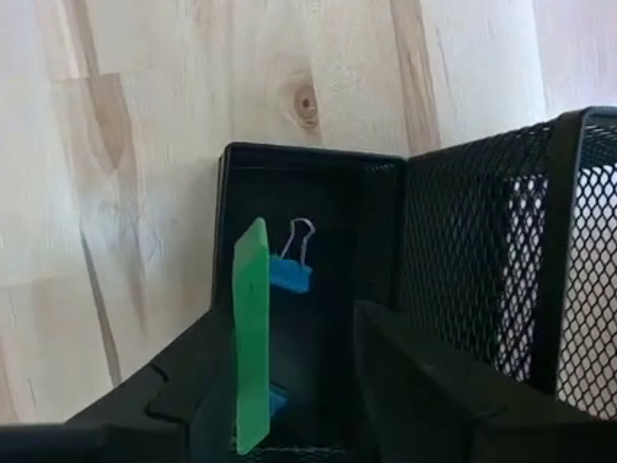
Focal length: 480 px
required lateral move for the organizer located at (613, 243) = right
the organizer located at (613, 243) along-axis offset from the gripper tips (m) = 0.076
